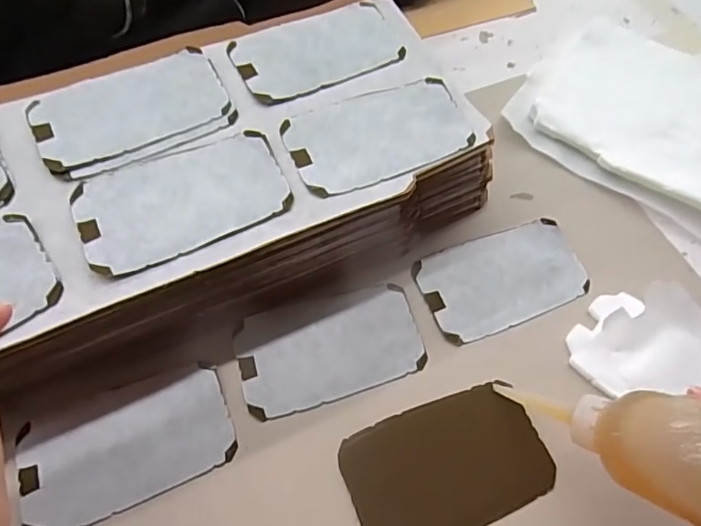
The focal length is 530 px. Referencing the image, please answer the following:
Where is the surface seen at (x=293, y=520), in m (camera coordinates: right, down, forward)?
(-0.033, 0.150, 0.307)

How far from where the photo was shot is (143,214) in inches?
12.45

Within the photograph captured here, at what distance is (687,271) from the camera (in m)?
0.389

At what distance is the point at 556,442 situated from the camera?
12.69 inches

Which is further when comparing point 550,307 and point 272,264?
point 550,307

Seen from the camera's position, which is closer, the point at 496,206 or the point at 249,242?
the point at 249,242

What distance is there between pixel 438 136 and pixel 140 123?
197 millimetres

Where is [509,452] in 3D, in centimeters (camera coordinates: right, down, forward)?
(9.8, 11.7, 32.1)

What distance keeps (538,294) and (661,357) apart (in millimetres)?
88

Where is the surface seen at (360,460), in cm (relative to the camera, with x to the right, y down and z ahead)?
(0.6, 11.9, 31.9)

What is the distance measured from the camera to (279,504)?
311mm

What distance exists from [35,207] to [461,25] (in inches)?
16.14

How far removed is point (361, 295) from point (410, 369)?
2.46 inches

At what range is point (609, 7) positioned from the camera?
20.62 inches

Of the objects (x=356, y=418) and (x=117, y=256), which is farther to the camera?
(x=356, y=418)

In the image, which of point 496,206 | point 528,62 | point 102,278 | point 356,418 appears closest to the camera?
point 102,278

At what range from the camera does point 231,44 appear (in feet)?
1.275

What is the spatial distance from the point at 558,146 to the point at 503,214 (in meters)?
0.084

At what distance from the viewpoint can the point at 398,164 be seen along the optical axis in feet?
1.122

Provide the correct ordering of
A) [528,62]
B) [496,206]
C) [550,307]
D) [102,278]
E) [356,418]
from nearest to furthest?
[102,278]
[356,418]
[550,307]
[496,206]
[528,62]

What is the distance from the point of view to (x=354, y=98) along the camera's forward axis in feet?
1.205

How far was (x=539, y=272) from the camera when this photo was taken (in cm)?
38.5
